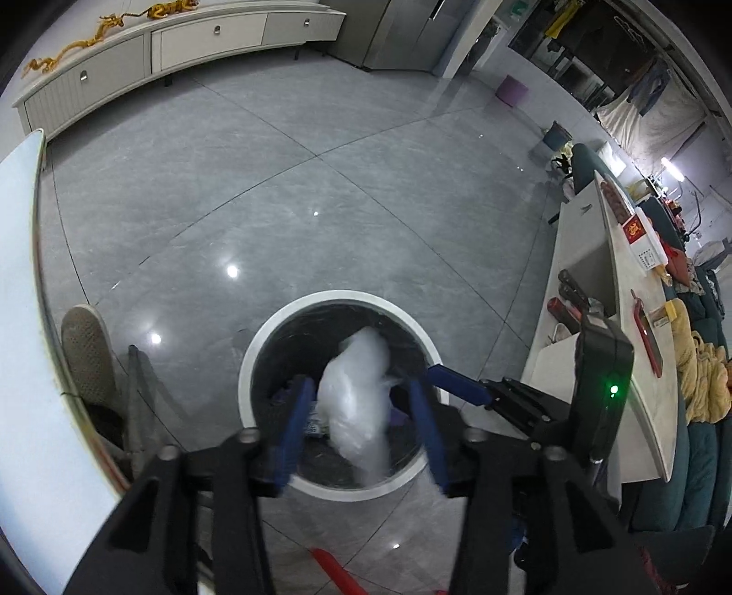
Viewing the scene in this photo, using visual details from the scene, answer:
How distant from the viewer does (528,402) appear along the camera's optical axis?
0.182m

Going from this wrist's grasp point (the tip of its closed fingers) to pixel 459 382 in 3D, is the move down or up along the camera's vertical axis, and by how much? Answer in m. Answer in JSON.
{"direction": "down", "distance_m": 0.023}

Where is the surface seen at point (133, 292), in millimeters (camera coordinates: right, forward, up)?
(-505, 470, 34)

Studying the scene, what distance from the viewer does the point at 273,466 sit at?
76mm

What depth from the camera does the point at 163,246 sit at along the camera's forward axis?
0.532 metres

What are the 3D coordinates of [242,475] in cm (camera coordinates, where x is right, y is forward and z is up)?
(-3.5, 6.6, -4.9)

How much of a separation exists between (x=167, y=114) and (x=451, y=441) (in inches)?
50.81

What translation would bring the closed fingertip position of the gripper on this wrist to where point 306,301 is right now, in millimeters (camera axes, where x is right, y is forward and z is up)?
(-63, 184, 43)

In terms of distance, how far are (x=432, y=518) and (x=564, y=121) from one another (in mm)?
3966

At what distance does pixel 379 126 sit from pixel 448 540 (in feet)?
4.658

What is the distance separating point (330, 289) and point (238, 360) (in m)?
0.256

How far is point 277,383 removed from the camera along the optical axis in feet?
1.329

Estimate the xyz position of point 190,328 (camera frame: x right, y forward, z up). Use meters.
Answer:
(-0.348, 0.491, -0.041)

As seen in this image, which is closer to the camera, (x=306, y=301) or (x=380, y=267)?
(x=306, y=301)

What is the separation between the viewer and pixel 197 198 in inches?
23.97

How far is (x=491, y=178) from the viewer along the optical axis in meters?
1.137

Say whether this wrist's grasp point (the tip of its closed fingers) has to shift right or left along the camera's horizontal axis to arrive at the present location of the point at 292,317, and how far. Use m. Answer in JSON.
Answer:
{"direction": "left", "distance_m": 0.078}

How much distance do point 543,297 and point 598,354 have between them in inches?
39.30

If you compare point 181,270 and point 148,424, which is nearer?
point 148,424

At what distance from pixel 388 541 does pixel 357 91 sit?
1741 millimetres

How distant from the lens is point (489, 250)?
0.883 m

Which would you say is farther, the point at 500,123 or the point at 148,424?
the point at 500,123

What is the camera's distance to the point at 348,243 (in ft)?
2.279

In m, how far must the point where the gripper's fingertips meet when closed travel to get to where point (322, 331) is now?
0.263

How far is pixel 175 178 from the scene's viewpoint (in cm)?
61.1

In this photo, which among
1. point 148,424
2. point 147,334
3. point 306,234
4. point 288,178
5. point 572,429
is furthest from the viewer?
point 288,178

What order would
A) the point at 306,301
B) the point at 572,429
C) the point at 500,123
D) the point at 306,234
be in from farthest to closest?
1. the point at 500,123
2. the point at 306,234
3. the point at 306,301
4. the point at 572,429
